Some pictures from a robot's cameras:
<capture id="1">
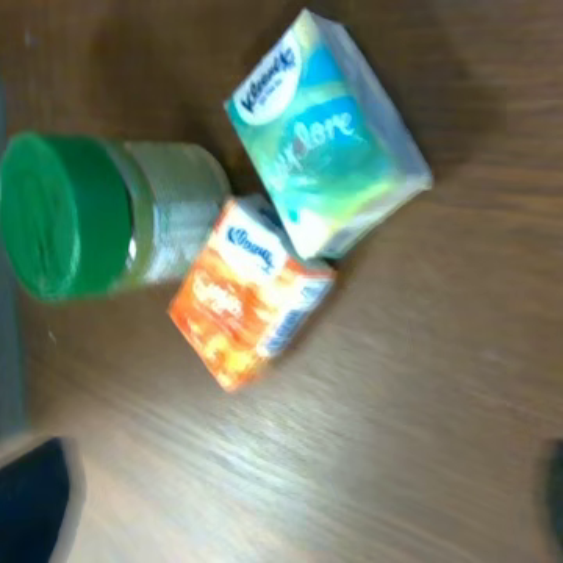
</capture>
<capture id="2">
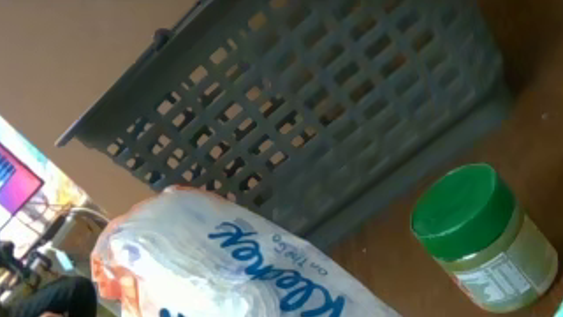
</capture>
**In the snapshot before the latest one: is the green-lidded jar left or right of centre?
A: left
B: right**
A

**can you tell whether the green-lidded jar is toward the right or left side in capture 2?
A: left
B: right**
B

